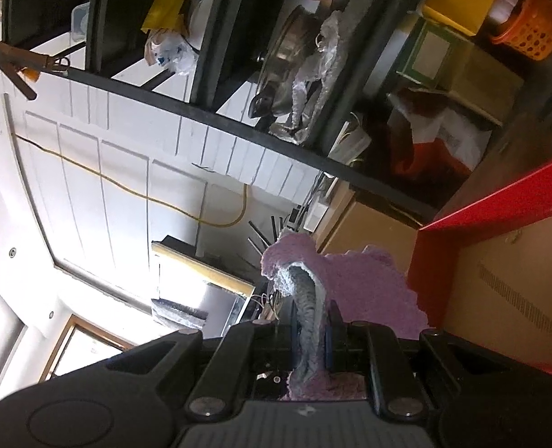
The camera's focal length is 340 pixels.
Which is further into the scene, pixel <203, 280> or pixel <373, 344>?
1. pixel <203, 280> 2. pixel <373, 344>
1
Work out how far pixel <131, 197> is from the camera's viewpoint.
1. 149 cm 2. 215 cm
1
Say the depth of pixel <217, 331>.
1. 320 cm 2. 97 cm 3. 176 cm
3
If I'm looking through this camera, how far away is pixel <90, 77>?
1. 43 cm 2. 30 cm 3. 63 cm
3
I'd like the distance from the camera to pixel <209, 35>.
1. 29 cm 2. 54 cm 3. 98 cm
2
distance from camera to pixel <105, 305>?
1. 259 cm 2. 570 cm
1
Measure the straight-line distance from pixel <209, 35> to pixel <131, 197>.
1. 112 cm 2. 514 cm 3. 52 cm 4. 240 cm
1
